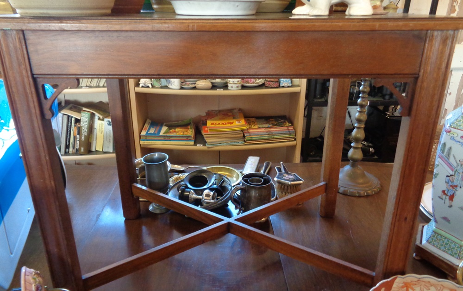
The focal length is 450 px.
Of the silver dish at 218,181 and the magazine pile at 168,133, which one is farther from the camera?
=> magazine pile
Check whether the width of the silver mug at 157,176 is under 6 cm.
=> No.
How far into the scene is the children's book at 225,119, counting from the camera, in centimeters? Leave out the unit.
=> 220.9
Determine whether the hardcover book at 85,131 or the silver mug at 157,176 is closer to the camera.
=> silver mug
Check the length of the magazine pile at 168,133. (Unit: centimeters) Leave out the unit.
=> 26.3
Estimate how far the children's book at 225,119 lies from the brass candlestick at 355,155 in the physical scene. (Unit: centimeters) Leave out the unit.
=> 92.3
